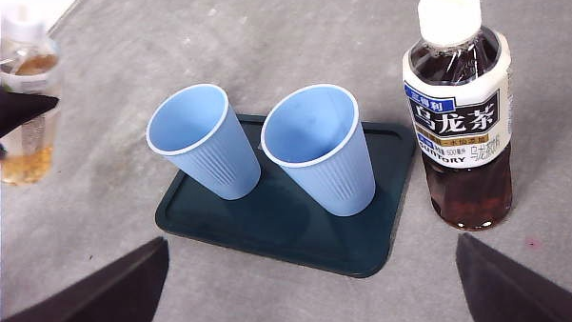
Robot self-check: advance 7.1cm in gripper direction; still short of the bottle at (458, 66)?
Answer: yes
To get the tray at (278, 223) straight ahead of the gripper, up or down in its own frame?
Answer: Down.
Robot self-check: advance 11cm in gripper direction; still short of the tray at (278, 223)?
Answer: yes
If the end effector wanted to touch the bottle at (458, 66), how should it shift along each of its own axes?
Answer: 7.9cm to the right, 2.8cm up and 13.1cm forward.
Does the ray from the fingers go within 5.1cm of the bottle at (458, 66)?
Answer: no
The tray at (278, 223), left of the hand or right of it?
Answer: Left.
